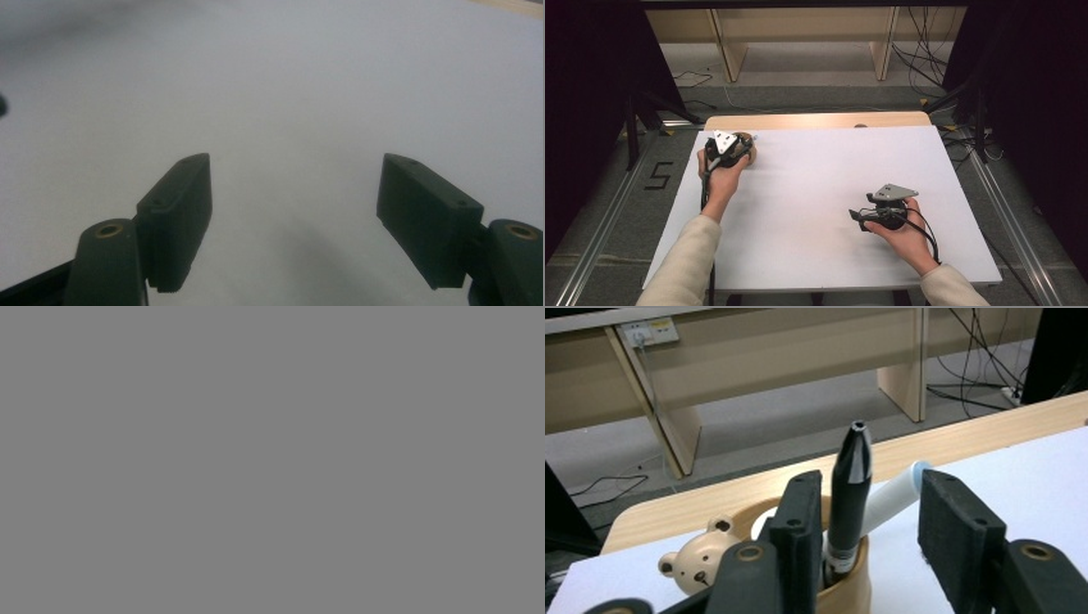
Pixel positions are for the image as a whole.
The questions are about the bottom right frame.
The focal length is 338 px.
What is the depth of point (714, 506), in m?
0.346
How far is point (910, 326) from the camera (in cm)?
148.8
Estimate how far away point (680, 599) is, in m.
0.231
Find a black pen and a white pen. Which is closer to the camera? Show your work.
Black pen: pixel (849, 492), depth ≈ 9.1 cm
White pen: pixel (891, 496), depth ≈ 13.2 cm
Compare the depths: 9.1 < 13.2
Answer: black pen
